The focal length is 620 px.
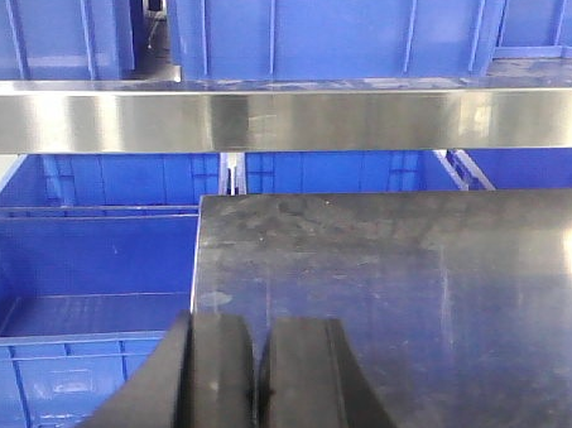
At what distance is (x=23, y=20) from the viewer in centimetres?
54.8

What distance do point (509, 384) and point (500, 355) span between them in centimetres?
2.6

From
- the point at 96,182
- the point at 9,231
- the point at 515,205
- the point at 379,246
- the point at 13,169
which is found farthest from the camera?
the point at 96,182

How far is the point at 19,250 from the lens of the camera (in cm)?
109.1

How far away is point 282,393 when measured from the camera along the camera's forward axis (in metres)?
0.091

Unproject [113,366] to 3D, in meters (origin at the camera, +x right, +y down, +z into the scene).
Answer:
(-0.228, 0.202, 0.808)

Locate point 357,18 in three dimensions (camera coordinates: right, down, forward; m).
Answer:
(0.067, -0.183, 0.595)

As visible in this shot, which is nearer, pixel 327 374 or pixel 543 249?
pixel 327 374

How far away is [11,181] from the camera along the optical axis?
119.0 cm

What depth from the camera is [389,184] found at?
1415mm

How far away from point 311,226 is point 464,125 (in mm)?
171

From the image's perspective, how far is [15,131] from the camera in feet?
1.807

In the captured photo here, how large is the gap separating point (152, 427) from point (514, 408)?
0.350m

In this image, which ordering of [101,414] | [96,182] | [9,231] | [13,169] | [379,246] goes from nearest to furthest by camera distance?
[101,414] → [379,246] → [9,231] → [13,169] → [96,182]

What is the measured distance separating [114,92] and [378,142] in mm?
244

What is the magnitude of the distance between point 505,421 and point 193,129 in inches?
13.70

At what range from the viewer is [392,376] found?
39.7cm

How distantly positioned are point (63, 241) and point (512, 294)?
2.722 feet

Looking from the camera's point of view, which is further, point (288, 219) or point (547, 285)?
point (288, 219)

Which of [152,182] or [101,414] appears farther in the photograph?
[152,182]

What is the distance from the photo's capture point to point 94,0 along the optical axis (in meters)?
0.552

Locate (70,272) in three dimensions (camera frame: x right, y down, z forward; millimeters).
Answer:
(-395, 107, 1120)

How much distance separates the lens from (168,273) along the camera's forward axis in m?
1.139
